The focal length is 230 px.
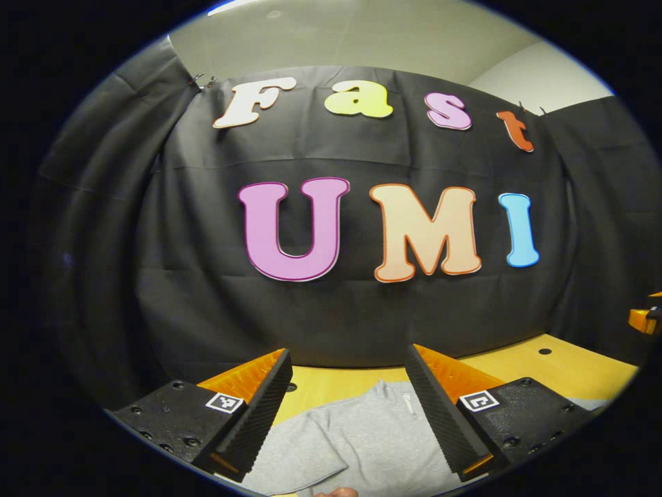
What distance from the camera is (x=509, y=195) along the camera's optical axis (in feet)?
1.830

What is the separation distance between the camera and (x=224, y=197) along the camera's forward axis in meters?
0.604

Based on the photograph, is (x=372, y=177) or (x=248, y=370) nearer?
(x=248, y=370)

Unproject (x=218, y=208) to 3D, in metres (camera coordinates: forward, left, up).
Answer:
(0.600, 0.342, 0.139)

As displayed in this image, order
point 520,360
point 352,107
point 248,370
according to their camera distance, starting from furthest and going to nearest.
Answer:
point 352,107
point 520,360
point 248,370

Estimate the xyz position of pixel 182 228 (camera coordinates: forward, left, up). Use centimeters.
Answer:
(57.9, 46.9, 7.4)

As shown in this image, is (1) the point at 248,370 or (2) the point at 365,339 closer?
(1) the point at 248,370

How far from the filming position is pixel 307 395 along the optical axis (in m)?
0.438

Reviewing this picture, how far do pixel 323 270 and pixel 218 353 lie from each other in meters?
0.463

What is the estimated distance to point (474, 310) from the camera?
0.540m

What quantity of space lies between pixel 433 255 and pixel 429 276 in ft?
0.230

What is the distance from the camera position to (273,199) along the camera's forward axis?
1.981 ft

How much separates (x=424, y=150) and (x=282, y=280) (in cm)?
63.4

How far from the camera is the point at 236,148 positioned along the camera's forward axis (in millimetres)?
616

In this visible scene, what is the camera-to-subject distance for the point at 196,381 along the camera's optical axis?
531 millimetres

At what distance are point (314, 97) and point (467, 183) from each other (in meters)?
0.635

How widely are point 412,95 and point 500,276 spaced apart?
0.815 metres

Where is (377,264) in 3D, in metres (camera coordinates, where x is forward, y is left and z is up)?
(0.591, -0.127, -0.048)

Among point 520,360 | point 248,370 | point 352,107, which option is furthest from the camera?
point 352,107

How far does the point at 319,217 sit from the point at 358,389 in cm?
53.9

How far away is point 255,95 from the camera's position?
25.20 inches

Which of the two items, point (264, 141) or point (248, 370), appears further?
point (264, 141)

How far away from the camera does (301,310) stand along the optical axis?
591mm
